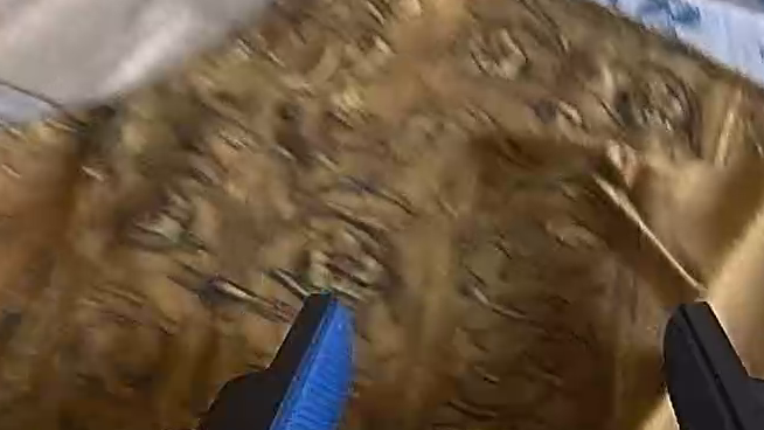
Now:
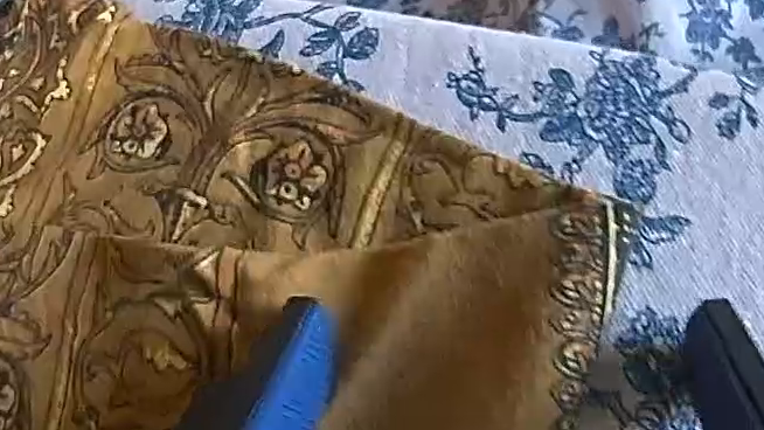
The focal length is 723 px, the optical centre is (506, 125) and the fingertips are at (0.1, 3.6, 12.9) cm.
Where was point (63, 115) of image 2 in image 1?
[410, 26]
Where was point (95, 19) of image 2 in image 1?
out of view
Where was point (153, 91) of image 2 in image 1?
[506, 21]
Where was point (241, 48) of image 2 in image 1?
[590, 0]
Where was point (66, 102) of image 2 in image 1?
[415, 16]
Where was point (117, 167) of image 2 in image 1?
[475, 78]
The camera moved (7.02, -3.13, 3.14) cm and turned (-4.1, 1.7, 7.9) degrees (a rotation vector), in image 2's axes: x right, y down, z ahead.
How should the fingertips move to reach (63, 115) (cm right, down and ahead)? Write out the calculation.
In image 1: (410, 26)
Lens distortion: too large to triangulate
Depth by eye ~ 14.5 cm
Right of the camera ~ -10.3 cm
Down from the camera ~ -0.3 cm
Offset = (right, down, depth) - fingertips = (-10.3, -0.3, 14.5) - (0.1, 3.6, 12.9) = (-10.4, -3.9, 1.6) cm
If I closed now, would that point be between the fingertips? no
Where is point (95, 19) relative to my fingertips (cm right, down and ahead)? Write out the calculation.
In image 1: out of view, so can't triangulate
Depth by eye ~ 15.8 cm
Right of the camera ~ -10.3 cm
Down from the camera ~ -2.7 cm
Offset = (right, down, depth) - fingertips = (-10.3, -2.7, 15.8) - (0.1, 3.6, 12.9) = (-10.4, -6.3, 2.9) cm
If I closed now, would that point be between the fingertips? no
